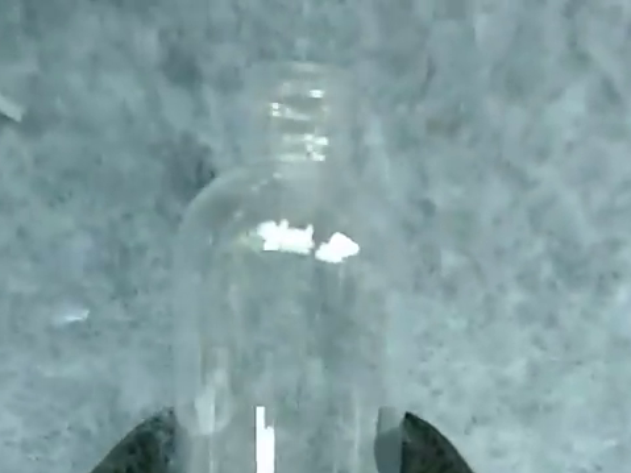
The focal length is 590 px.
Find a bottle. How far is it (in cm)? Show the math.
Location: (289, 257)
Opposite edges: (178, 346), (390, 346)
Apparent size = 390 − 178 = 212 px
Real size ≈ 4.3 cm
Depth = focal length × real size ÷ apparent size = 590 × 4.3 ÷ 212 = 12.0 cm
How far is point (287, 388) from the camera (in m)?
0.117
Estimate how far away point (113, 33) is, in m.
0.112
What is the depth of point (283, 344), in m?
0.115
